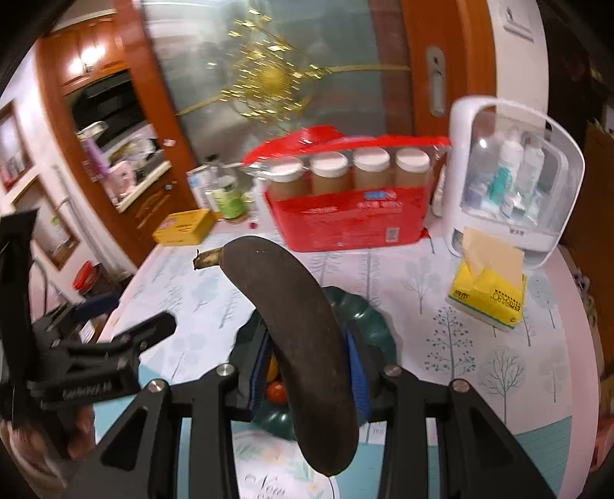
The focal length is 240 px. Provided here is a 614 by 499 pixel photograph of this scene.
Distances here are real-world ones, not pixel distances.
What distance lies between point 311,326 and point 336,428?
0.168 ft

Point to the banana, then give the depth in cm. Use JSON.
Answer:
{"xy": [303, 338], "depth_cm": 9.7}

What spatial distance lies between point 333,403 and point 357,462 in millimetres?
234

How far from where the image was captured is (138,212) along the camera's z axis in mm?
1165

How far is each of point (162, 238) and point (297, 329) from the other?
661 millimetres

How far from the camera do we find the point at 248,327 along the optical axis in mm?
358

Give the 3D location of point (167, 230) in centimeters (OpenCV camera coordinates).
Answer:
(-40.3, -9.6, 58.4)

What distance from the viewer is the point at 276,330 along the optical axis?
10.3 cm

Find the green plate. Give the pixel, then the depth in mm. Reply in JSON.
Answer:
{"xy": [368, 319], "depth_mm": 333}

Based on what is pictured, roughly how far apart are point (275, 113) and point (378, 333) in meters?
0.51

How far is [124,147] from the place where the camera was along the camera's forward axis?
3.906 feet

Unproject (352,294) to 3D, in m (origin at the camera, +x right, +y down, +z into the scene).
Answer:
(0.070, 0.048, 0.364)

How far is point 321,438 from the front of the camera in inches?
3.46

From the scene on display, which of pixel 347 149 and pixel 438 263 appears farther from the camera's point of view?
pixel 438 263

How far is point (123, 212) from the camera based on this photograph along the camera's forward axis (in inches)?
40.88

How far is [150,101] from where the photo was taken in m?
0.44

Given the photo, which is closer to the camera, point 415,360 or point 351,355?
point 351,355

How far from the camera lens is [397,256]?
0.43m

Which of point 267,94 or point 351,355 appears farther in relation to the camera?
point 267,94
